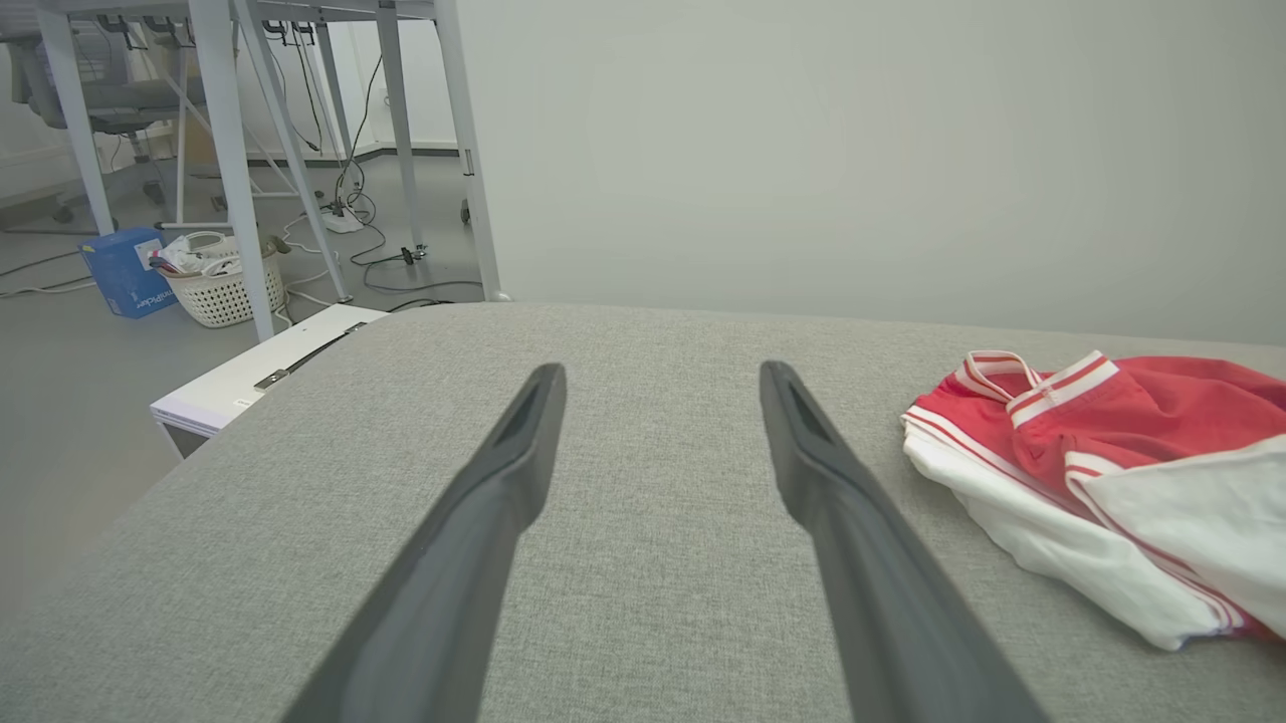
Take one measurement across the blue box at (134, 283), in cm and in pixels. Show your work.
Physical size ≈ 21.2 cm
Opposite edges: (117, 232), (145, 315)
Apparent size = √((145 - 117)² + (315 - 232)²) = 88 px
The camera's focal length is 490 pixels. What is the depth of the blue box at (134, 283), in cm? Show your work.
Depth = focal length · physical size / apparent size = 490 · 21.2 / 88 = 118.0 cm
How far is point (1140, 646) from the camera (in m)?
0.188
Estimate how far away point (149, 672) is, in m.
0.188
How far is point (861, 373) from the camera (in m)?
0.354
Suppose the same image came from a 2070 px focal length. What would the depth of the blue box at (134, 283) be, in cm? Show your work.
Depth = focal length · physical size / apparent size = 2070 · 21.2 / 88 = 498.7 cm
